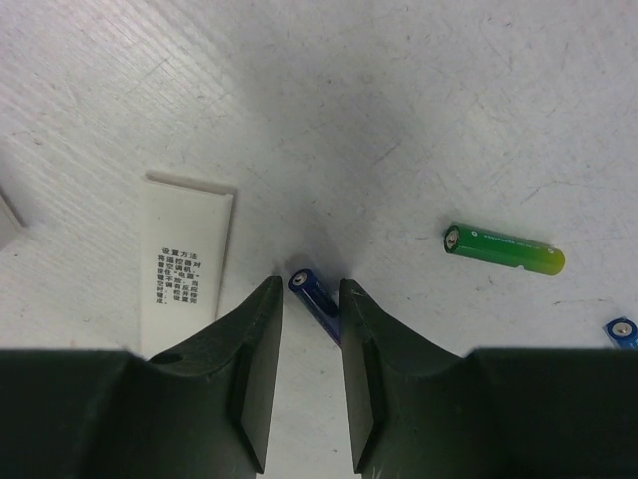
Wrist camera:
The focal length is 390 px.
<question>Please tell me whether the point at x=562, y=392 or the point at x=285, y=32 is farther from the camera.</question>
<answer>the point at x=285, y=32</answer>
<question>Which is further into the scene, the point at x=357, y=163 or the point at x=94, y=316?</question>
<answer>the point at x=94, y=316</answer>
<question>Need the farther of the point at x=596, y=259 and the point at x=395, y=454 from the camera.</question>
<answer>the point at x=596, y=259</answer>
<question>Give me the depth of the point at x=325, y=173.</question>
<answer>124 mm</answer>
